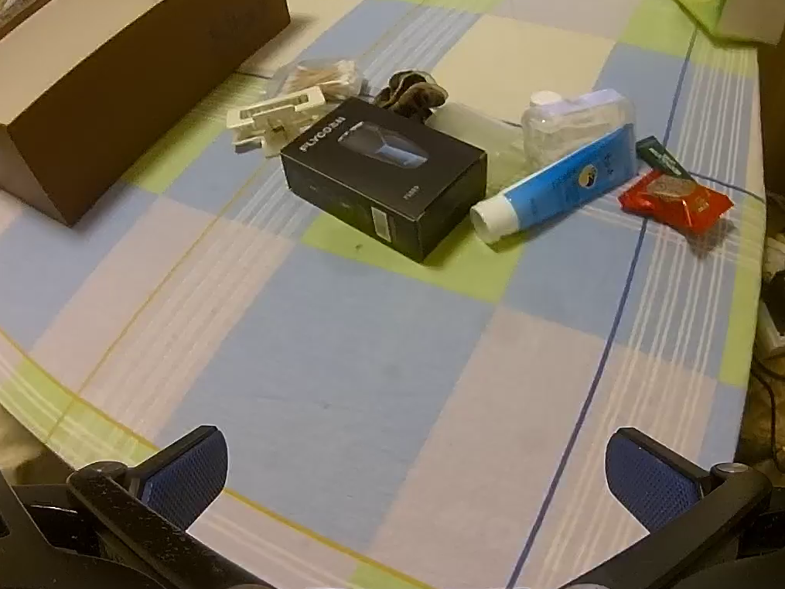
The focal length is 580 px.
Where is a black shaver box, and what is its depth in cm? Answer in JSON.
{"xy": [388, 176], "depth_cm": 37.9}
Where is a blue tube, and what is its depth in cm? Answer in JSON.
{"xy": [554, 188], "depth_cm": 38.4}
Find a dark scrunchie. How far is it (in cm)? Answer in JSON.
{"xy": [411, 91], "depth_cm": 42.4}
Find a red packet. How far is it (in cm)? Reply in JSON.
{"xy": [678, 203], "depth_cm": 37.0}
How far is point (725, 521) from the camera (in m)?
0.068
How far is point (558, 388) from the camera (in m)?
0.325
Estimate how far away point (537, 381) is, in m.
0.329
